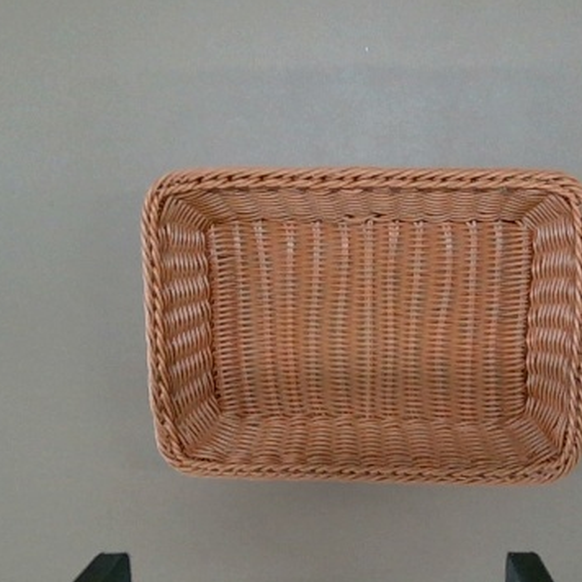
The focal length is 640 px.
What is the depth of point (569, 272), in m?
0.489
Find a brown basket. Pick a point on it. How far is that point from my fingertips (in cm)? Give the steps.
Where the fingertips would meet: at (320, 567), depth ≈ 16.4 cm
Brown basket: at (378, 324), depth ≈ 54.9 cm
Forward = object depth − fingertip depth = 54.9 − 16.4 = 38.5 cm
Right of the fingertips ≈ 2.6 cm
Down from the fingertips ≈ -6.5 cm
Straight-line distance = √(forward² + right² + down²) = √(38.5² + 2.6² + (-6.5)²) = 39.1 cm
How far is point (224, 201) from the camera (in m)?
0.504
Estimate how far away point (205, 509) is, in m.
0.587
